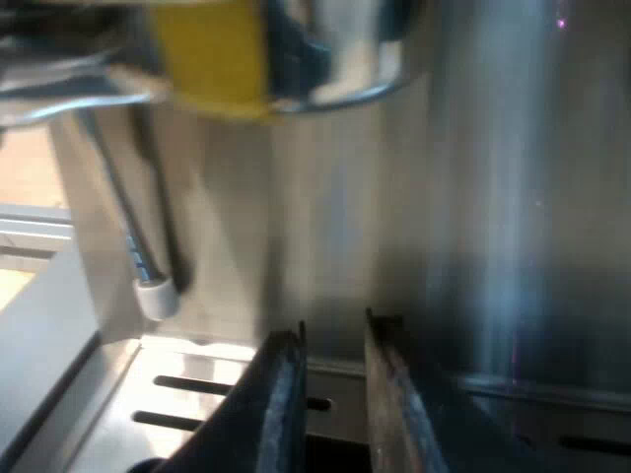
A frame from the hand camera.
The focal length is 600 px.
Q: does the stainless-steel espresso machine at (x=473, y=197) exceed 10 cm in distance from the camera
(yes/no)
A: Yes
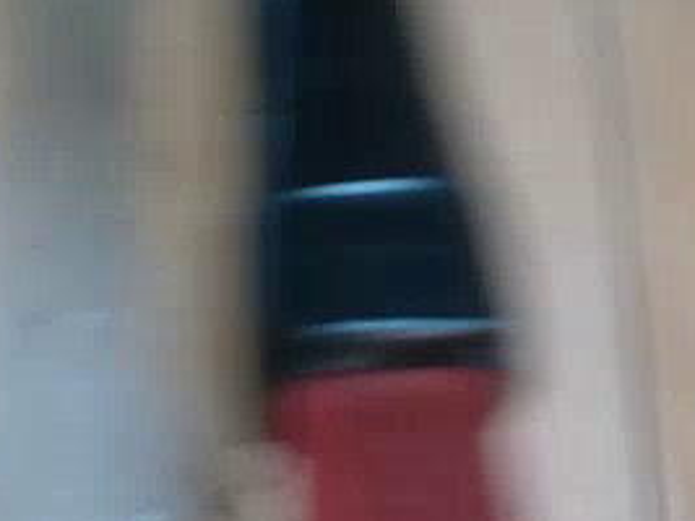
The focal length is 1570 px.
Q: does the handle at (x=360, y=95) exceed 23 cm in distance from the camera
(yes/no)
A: No
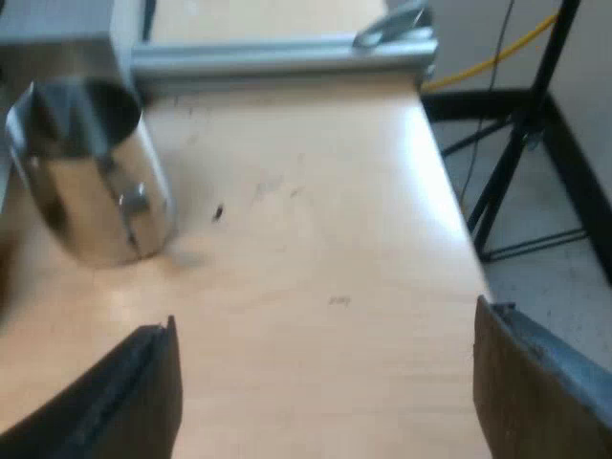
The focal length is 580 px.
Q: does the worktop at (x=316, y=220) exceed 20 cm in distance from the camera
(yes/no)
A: Yes
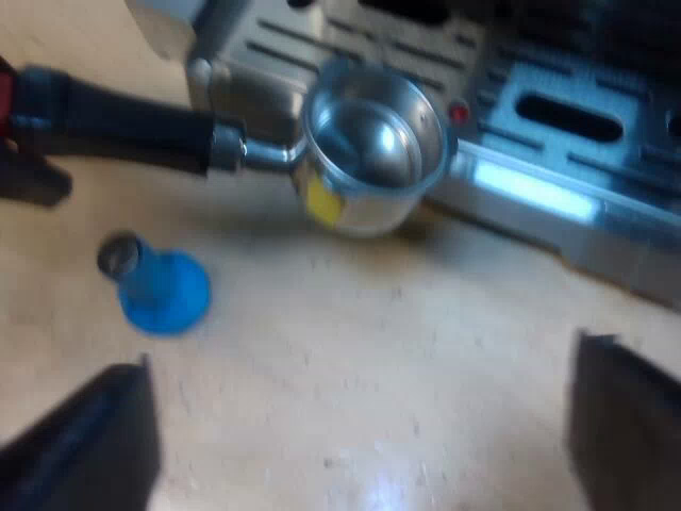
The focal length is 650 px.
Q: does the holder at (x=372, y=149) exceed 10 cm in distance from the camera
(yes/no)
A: Yes
